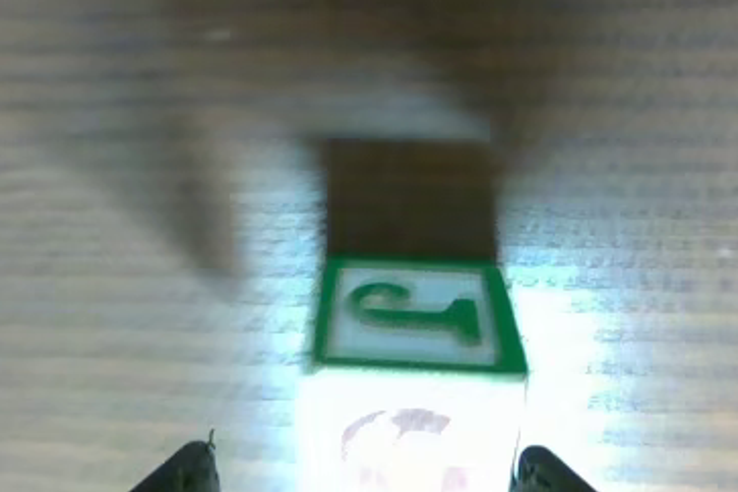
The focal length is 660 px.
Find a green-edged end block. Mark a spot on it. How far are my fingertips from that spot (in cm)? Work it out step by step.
Where the fingertips would meet: at (359, 479), depth ≈ 9.5 cm
Green-edged end block: at (411, 314), depth ≈ 9.6 cm
Forward = object depth - fingertip depth = 9.6 - 9.5 = 0.1 cm
Right of the fingertips ≈ 0.8 cm
Down from the fingertips ≈ -2.4 cm
Total distance = √(forward² + right² + down²) = √(0.1² + 0.8² + (-2.4)²) = 2.5 cm
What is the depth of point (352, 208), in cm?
10.6
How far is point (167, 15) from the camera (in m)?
0.092
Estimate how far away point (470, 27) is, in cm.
9.2
